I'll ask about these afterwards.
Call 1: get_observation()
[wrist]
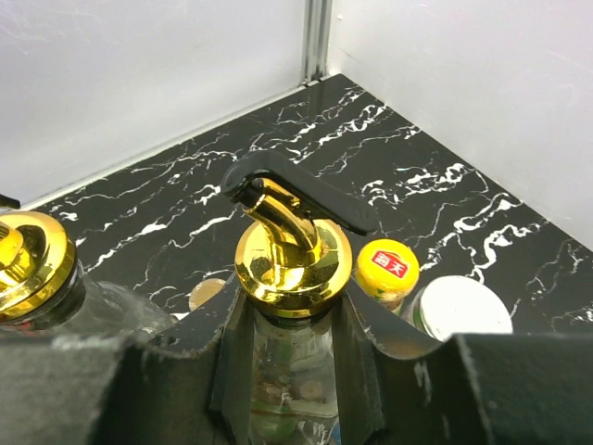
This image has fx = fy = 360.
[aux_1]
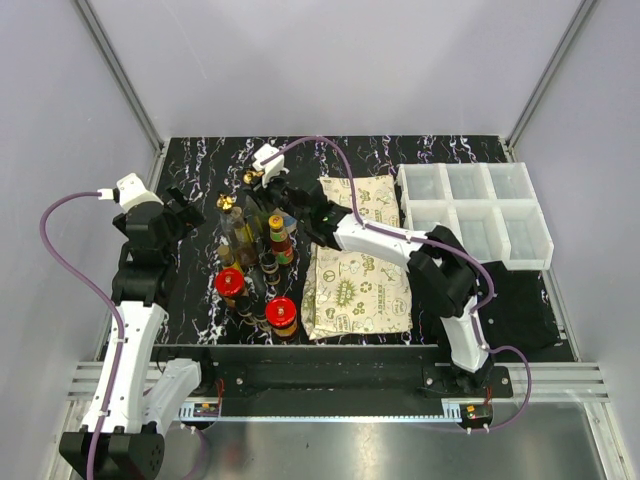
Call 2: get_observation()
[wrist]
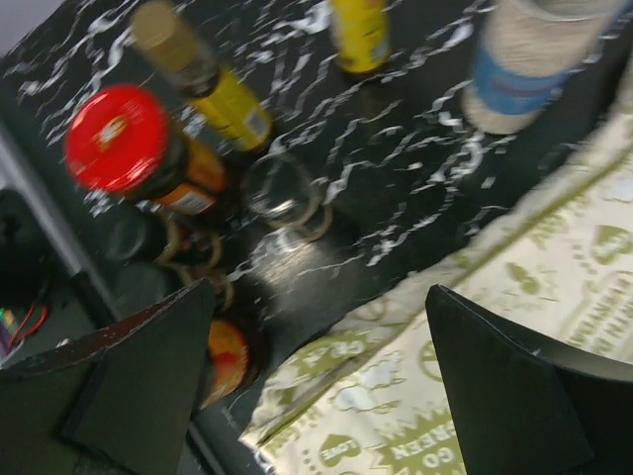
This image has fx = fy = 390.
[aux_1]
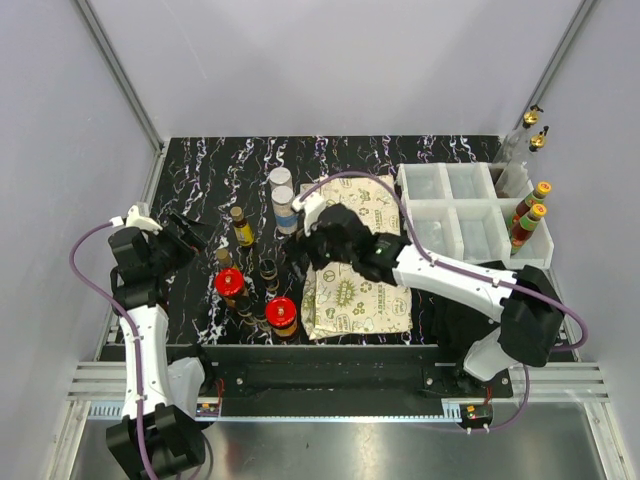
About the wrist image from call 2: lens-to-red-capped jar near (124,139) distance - 8.8 inches
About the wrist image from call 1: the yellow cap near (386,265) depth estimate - 7.5 inches
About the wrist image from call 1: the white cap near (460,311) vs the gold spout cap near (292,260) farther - The white cap
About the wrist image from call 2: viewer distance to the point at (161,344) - 4.1 inches
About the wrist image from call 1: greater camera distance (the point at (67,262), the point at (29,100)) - The point at (29,100)
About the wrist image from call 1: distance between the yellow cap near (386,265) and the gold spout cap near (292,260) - 4.1 inches
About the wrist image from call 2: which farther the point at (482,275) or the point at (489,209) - The point at (489,209)
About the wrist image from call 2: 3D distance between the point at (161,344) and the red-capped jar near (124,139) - 6.5 inches
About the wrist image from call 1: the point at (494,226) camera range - 17.7 inches
